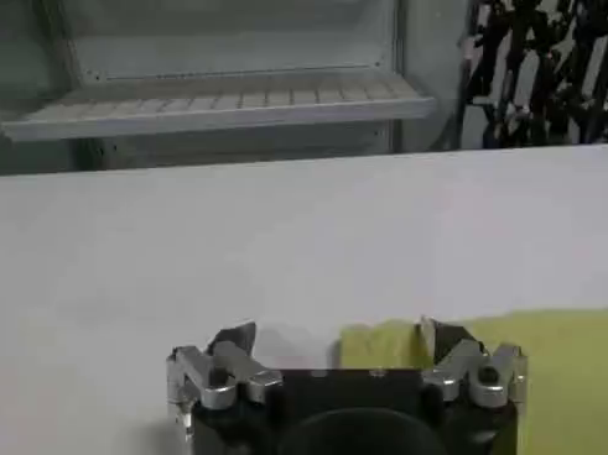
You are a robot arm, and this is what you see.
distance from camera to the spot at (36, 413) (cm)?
19.4
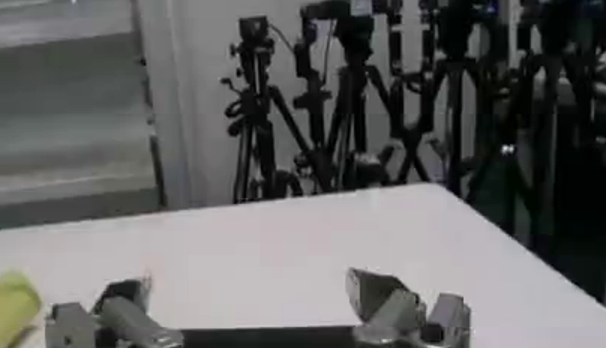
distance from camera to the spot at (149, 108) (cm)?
101.6
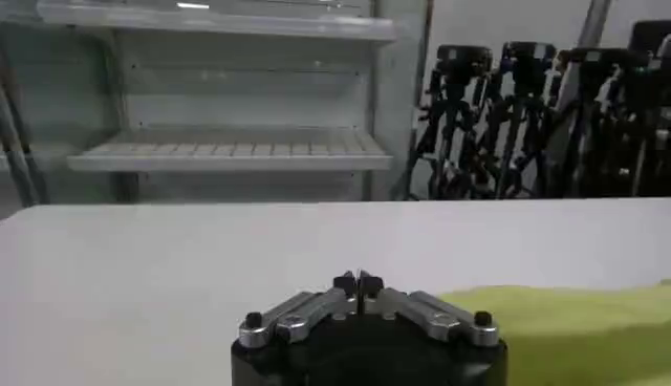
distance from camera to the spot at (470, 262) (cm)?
43.3
